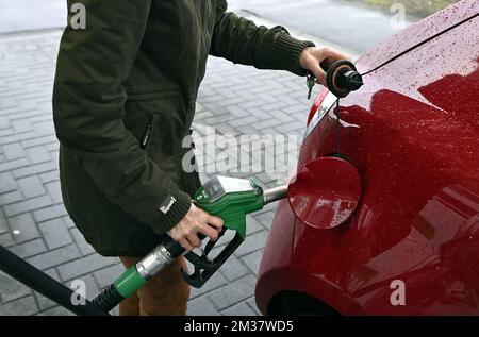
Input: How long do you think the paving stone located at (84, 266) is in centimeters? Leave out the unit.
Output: 17
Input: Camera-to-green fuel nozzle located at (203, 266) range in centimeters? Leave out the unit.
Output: 175
